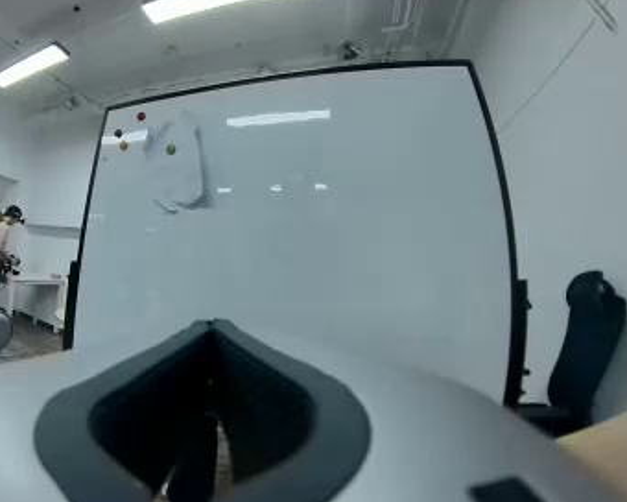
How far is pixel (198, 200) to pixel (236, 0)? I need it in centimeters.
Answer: around 155.7 centimeters
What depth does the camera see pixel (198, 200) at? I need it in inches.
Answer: around 26.7 inches
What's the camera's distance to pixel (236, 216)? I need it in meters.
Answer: around 0.671 meters
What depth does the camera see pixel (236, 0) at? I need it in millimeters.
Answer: around 1282 millimeters
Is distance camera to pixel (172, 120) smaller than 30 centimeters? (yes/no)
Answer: no
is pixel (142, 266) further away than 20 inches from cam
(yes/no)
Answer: yes
